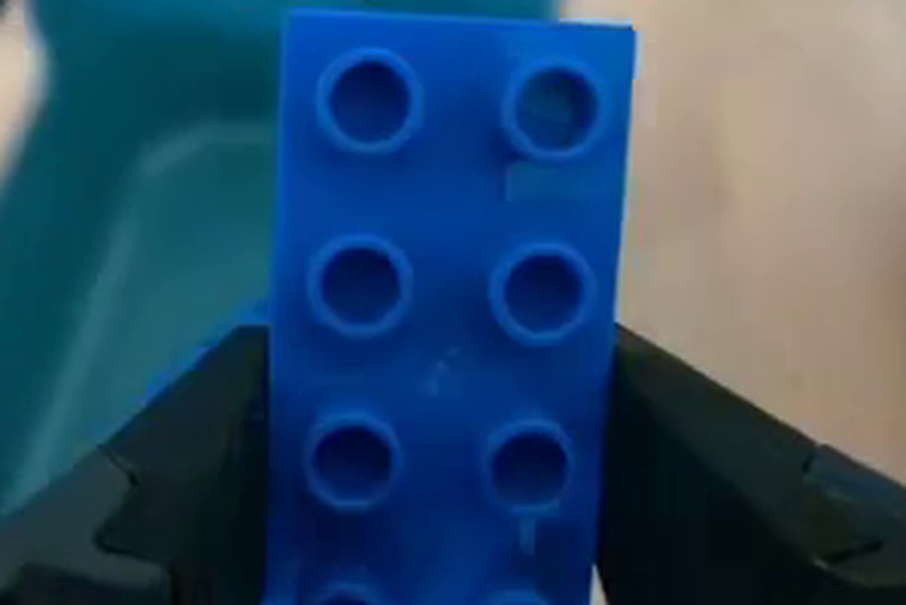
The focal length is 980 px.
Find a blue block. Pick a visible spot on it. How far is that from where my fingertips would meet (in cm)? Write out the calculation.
Where the fingertips would meet: pixel (415, 359), depth ≈ 10.9 cm
Blue block: pixel (454, 114), depth ≈ 8.6 cm
Forward = object depth − fingertip depth = 8.6 − 10.9 = -2.3 cm
Right of the fingertips ≈ 0.1 cm
Down from the fingertips ≈ -2.5 cm
Straight-line distance = √(forward² + right² + down²) = √((-2.3)² + 0.1² + (-2.5)²) = 3.4 cm
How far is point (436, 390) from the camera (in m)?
0.089
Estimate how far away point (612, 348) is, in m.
0.088
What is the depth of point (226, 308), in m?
0.279
